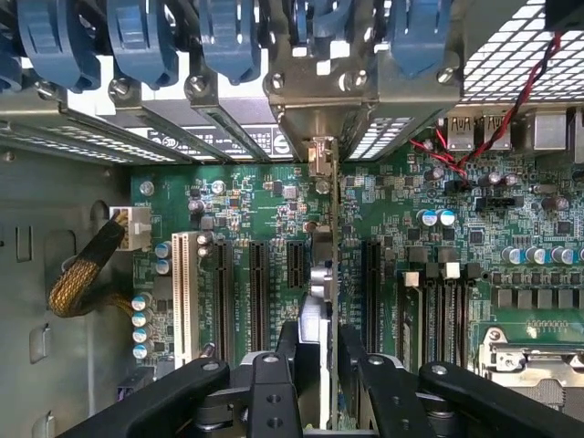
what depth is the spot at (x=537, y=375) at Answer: The camera is 19.0 cm from the spot at (x=537, y=375).
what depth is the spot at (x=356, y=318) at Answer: The camera is 19.9 cm from the spot at (x=356, y=318).
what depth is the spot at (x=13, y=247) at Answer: The camera is 13.5 cm from the spot at (x=13, y=247).
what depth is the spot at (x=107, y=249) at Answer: The camera is 15.0 cm from the spot at (x=107, y=249).
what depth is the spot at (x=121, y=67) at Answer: The camera is 8.1 cm from the spot at (x=121, y=67).
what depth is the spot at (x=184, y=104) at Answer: The camera is 9.8 cm from the spot at (x=184, y=104).
